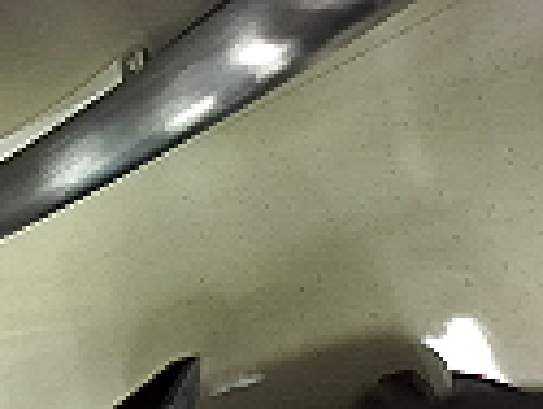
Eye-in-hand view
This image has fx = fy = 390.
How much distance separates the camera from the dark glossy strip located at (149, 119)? 303 millimetres.
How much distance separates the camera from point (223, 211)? 807 millimetres.
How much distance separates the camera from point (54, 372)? 963 millimetres.
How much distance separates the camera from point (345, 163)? 717 millimetres.
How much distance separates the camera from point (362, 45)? 702 millimetres.
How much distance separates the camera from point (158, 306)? 852 millimetres.
